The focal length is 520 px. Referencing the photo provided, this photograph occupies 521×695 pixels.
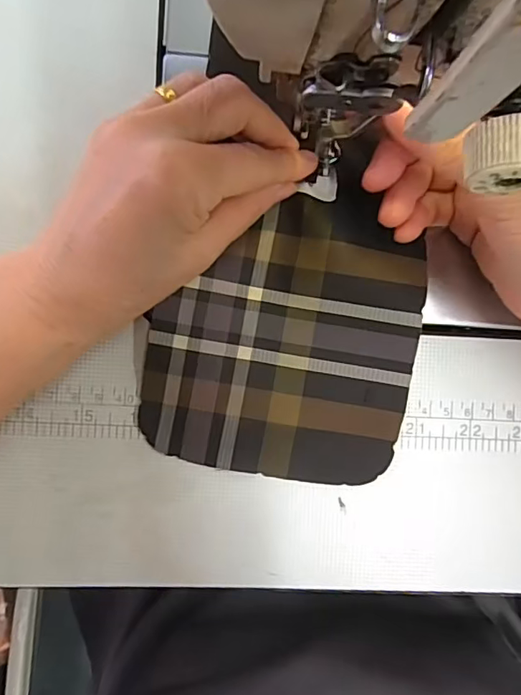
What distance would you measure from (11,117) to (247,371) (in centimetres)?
15.9

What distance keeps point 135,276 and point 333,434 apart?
113mm

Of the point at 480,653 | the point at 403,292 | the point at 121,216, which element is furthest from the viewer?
the point at 480,653

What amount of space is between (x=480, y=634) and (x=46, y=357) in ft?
0.97

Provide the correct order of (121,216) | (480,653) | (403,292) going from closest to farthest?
(121,216), (403,292), (480,653)

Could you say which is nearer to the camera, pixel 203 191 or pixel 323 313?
pixel 203 191

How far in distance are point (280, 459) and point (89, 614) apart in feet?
0.94

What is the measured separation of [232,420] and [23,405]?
3.63 inches

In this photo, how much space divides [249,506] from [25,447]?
0.10 metres

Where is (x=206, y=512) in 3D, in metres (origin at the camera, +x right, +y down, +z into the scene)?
(-0.024, 0.074, 0.233)

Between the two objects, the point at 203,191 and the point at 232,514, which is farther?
the point at 232,514

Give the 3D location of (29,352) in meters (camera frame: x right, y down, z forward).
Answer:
(-0.086, 0.002, 0.197)

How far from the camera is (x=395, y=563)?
0.778 feet

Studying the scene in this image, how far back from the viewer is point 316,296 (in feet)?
0.77

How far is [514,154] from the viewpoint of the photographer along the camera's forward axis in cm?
11.2

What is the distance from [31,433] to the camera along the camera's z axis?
232 millimetres

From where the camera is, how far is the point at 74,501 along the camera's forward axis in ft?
0.77

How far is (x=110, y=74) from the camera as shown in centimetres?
24.9

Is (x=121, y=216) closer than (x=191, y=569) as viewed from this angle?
Yes

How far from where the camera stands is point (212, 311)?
9.21 inches

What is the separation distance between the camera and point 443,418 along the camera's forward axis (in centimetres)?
24.2

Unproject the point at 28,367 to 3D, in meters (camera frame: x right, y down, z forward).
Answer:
(-0.087, 0.008, 0.198)

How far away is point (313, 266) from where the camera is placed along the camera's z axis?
0.769ft
